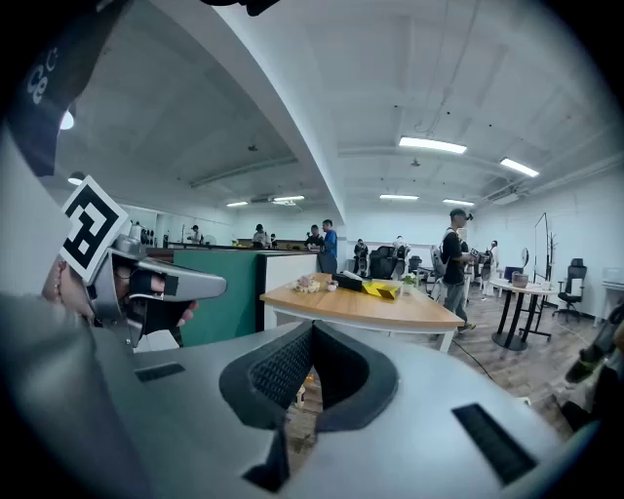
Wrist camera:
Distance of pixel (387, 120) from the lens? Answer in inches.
84.2 inches
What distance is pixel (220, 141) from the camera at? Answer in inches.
109.4 inches
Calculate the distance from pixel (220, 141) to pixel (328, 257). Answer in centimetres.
377.4 centimetres
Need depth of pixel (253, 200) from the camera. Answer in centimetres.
569.8 centimetres
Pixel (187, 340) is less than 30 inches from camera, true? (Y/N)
Y
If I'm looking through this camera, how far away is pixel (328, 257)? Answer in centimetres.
201.6 centimetres
